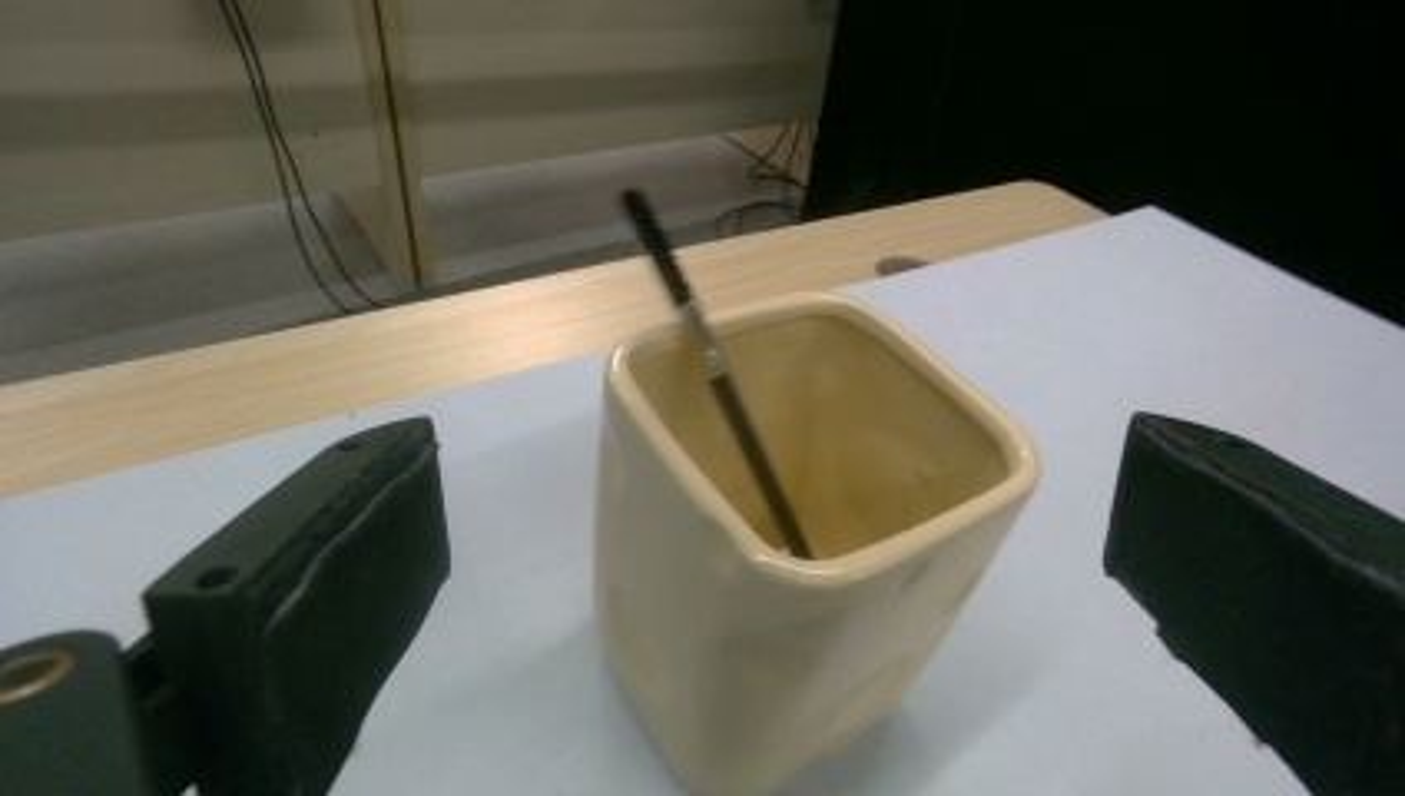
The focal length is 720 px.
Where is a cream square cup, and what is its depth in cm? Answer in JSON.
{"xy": [767, 645], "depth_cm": 13.9}
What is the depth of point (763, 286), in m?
0.443
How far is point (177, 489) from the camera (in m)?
0.251
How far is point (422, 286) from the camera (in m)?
1.469
